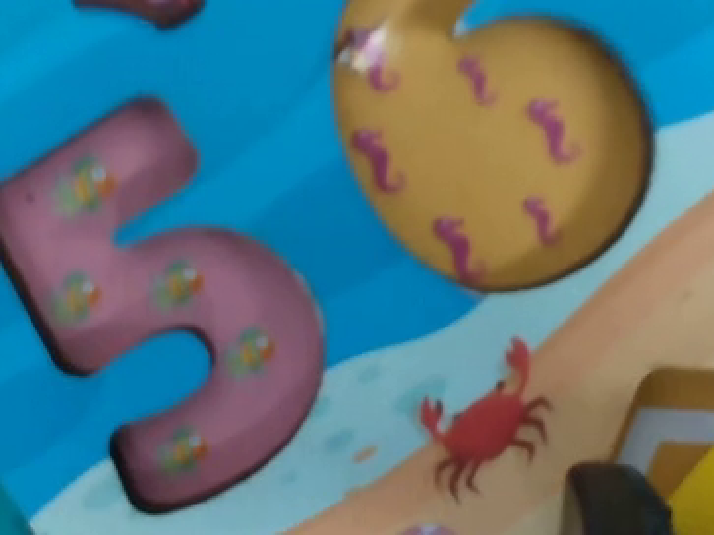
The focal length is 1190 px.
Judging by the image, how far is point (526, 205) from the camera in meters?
0.117

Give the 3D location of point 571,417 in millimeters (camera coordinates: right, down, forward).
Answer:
(21, 15, 117)

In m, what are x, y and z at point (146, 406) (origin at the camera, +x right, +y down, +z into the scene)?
(-0.020, 0.013, 0.116)

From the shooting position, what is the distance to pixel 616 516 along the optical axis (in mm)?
100

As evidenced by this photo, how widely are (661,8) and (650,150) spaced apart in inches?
0.53

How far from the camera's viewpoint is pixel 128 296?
116mm

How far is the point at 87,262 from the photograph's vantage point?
0.378ft

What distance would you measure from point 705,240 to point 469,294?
0.077 ft

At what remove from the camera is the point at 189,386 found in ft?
0.381

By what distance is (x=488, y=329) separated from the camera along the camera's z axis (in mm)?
116

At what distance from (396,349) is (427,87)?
0.025 m

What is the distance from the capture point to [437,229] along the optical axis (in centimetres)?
11.7

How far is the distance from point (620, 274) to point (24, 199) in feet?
0.189

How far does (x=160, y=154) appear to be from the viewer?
113 millimetres

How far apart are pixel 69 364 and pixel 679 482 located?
62mm

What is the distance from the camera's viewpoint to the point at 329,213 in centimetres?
11.4

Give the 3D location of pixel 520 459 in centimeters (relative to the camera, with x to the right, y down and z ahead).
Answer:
(1.6, 1.9, 11.7)

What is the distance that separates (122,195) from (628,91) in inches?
1.95
